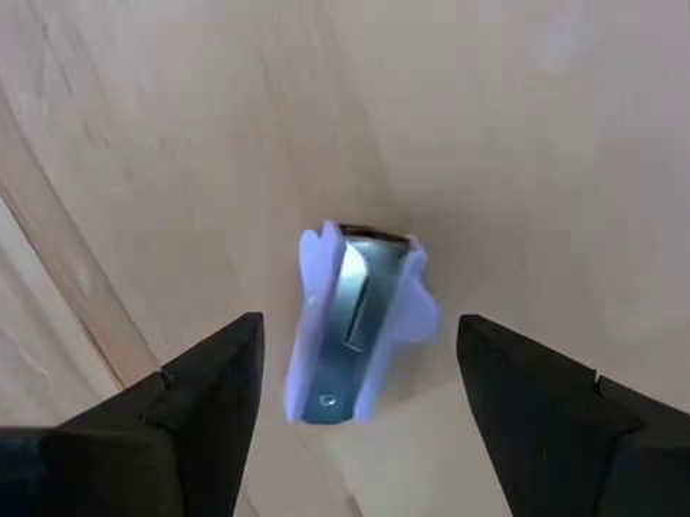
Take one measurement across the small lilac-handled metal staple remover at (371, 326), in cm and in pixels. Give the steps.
Actual size ≈ 3.4 cm
Endpoints: (300, 320), (435, 333)
Apparent size = sqrt((435 - 300)^2 + (333 - 320)^2) = 136 px
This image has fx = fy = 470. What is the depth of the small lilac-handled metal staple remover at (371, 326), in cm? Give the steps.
Depth = focal length * actual size / apparent size = 470 * 3.4 / 136 = 11.8 cm
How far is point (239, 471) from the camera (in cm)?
8.7
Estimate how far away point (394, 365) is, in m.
0.136
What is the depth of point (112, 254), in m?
0.117
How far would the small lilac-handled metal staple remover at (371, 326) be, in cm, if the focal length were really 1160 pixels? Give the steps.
Depth = focal length * actual size / apparent size = 1160 * 3.4 / 136 = 29.0 cm
